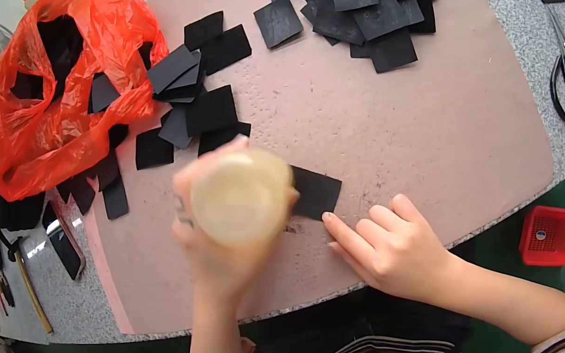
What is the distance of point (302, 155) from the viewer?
1.044ft

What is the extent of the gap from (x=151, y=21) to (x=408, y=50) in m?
0.35

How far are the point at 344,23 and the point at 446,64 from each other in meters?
0.13

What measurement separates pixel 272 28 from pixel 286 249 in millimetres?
269

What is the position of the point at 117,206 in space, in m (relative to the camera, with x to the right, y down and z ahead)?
(-0.246, 0.046, 0.370)

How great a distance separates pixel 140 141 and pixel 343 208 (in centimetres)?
28.5

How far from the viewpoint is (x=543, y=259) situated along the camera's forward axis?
2.382ft

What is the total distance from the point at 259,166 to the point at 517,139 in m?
0.31

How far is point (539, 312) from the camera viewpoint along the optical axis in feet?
0.61

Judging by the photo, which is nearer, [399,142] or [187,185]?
[187,185]

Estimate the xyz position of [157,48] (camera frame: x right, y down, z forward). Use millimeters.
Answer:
(-189, -180, 359)

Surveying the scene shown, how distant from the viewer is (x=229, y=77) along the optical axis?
0.34m

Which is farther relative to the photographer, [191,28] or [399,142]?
[191,28]

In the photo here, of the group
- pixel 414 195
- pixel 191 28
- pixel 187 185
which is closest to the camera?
pixel 187 185

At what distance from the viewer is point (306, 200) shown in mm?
310

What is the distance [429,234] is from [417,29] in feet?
0.78

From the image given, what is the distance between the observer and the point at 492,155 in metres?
0.27

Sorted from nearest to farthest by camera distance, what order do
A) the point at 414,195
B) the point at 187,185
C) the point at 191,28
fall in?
the point at 187,185 → the point at 414,195 → the point at 191,28

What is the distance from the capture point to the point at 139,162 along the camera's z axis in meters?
0.36

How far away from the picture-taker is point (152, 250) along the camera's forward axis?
360 mm

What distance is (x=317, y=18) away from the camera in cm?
30.3

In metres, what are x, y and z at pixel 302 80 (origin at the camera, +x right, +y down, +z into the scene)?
(0.022, -0.111, 0.320)
